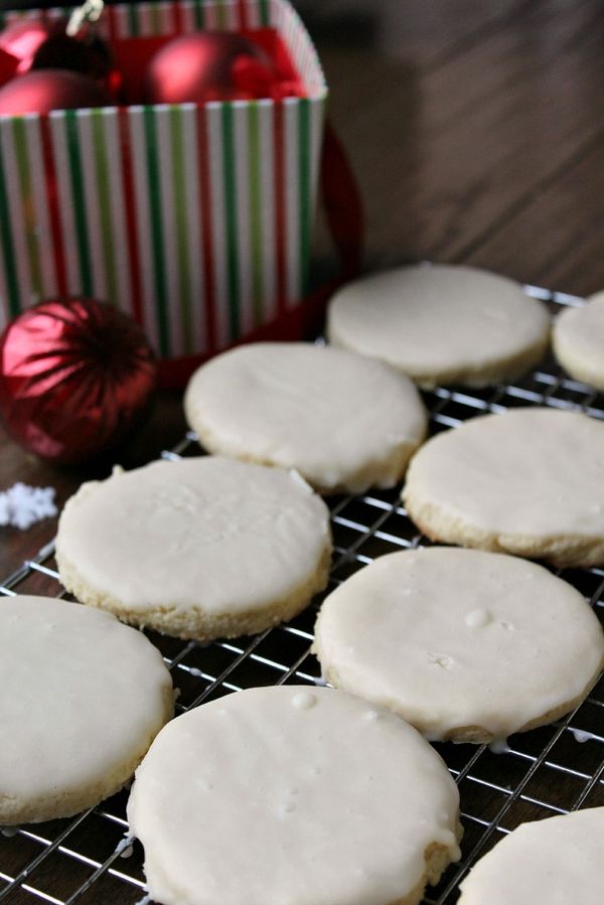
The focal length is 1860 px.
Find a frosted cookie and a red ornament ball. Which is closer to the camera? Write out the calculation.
Frosted cookie: at (195, 546), depth ≈ 51.1 cm
Red ornament ball: at (204, 68), depth ≈ 60.0 cm
Depths: 51.1 < 60.0
Closer to the camera: frosted cookie
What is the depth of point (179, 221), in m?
0.595
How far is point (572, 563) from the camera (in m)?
0.520
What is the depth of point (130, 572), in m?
0.501
